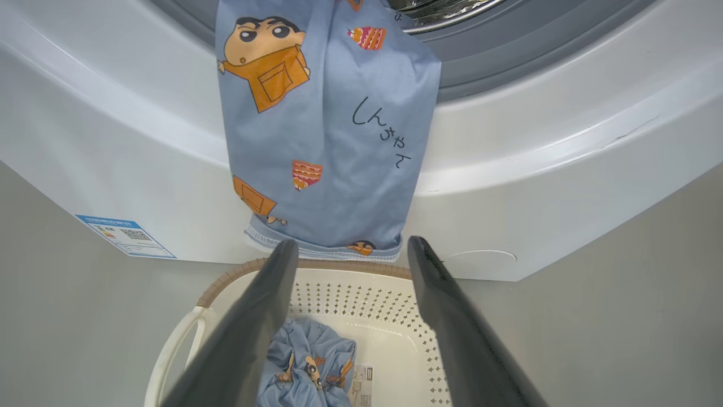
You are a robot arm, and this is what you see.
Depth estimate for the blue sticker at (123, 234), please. 29.9 cm
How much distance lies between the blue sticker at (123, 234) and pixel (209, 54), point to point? 25.9 cm
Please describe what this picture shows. A blue printed cloth hangs from the round opening of a white front-loading machine above a white basket holding a similar cloth, with two dark gripper fingers in the foreground.
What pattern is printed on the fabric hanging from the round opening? Cartoon characters, small striped shapes and handwritten-style Japanese lettering
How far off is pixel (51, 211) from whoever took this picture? 39.5 cm
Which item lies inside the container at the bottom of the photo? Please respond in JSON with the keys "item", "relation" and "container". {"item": "crumpled blue cloth", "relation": "in", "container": "white basket"}
